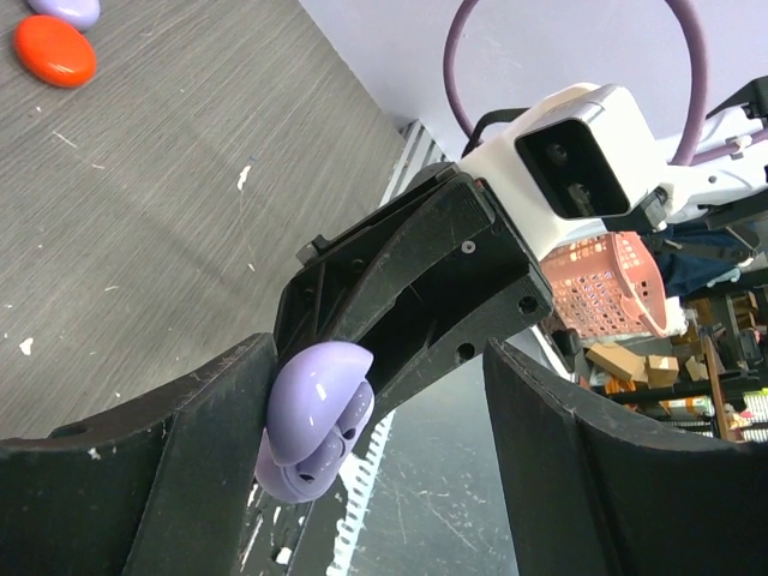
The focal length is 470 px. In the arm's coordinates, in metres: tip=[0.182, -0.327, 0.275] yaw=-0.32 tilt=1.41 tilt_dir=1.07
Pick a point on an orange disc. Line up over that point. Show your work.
Orange disc: pixel (52, 48)
Spot straight below the gripper: (367, 346)
Gap right in the image ≈ -0.100 m
Gap up in the image ≈ 0.246 m
Image right, in the arm's axes = (cos(yaw), sin(yaw)) = (cos(-0.32), sin(-0.32)) = (0.949, -0.315)
Image up, in the arm's axes = (-sin(yaw), cos(yaw)) = (0.315, 0.949)
Move = gap right × image right + gap up × image up = -0.100 × (0.949, -0.315) + 0.246 × (0.315, 0.949) = (-0.017, 0.265) m
New position = tip + move = (0.182, -0.327) + (-0.017, 0.265) = (0.165, -0.062) m
Distance to move = √((-0.017)² + 0.265²) = 0.266 m
Already lined up (within 0.02 m)? 0.266 ≥ 0.02, so no
